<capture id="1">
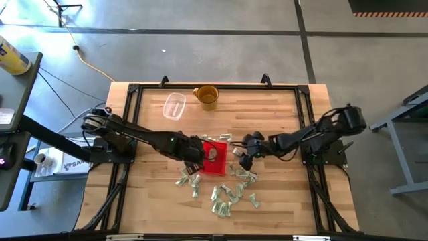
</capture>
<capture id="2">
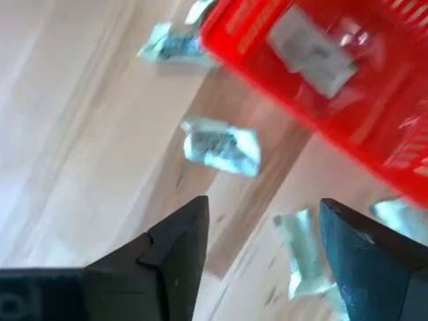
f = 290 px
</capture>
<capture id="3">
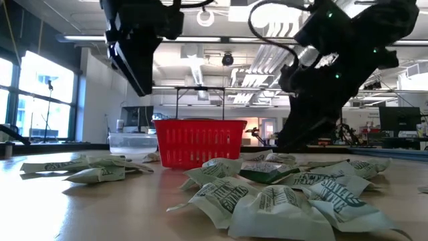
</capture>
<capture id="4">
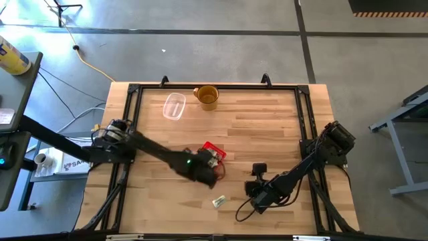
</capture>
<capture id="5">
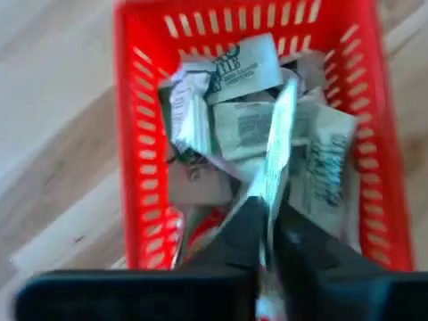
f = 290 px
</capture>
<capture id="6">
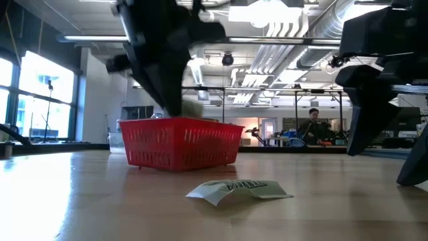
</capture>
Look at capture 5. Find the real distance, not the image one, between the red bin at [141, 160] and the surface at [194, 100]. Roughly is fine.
4 centimetres

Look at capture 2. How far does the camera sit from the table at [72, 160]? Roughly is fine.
24 centimetres

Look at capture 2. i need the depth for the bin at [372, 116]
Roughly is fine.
19 centimetres

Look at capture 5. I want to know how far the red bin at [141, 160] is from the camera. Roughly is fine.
13 centimetres

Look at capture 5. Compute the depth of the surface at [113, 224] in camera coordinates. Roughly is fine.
18 centimetres

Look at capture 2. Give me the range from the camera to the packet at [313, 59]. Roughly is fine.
20 centimetres

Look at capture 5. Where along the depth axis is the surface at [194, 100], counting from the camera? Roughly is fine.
13 centimetres

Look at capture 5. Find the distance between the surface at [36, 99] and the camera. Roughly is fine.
20 centimetres

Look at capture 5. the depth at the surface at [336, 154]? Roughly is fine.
12 centimetres

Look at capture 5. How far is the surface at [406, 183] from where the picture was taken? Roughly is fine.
16 centimetres

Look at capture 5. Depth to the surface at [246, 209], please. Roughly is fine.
9 centimetres

